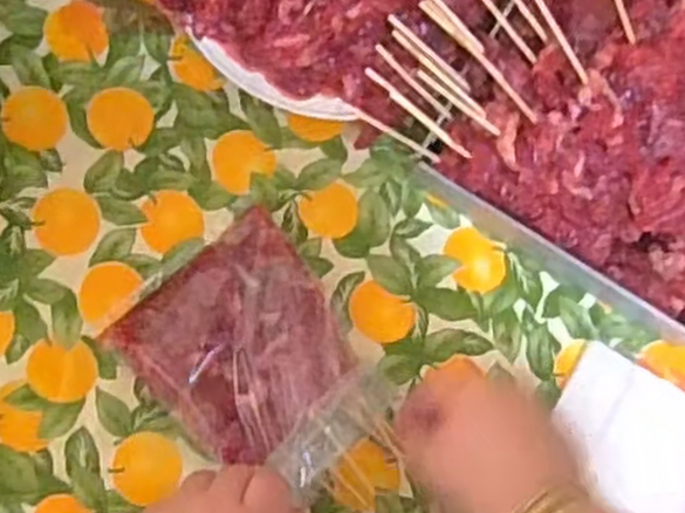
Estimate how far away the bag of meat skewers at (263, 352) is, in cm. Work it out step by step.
Endpoints: (174, 271), (337, 467)
Actual size ~ 17.0 cm
Size in pixels = sqrt((337 - 174)**2 + (467 - 271)**2) = 255 px
Focal length ~ 890 px
Depth = focal length * actual size / size in pixels = 890 * 17.0 / 255 = 59.3 cm
